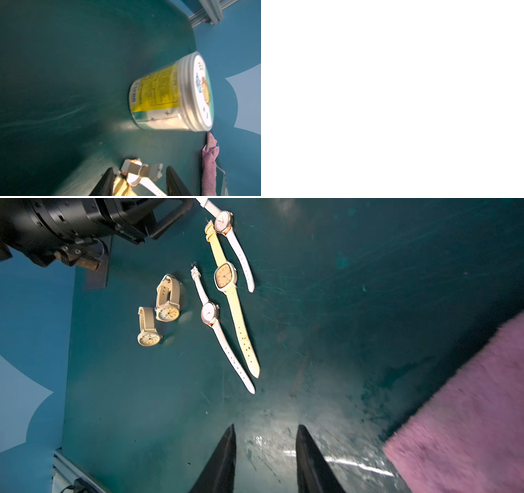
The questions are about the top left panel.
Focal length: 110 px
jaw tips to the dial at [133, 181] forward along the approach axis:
0.022 meters.
